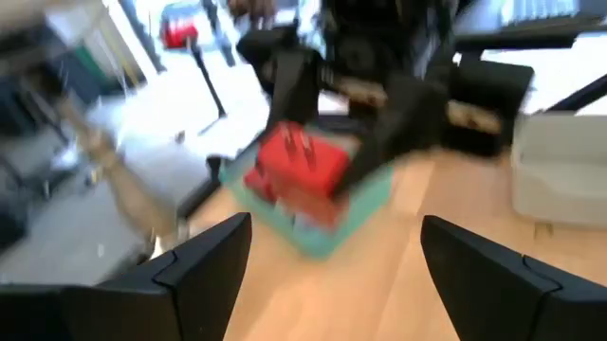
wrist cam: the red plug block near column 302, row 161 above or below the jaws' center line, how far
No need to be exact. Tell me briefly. 5 mm up in the wrist view.
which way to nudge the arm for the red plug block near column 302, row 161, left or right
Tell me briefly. Left, I think.
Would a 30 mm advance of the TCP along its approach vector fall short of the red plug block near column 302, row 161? Yes
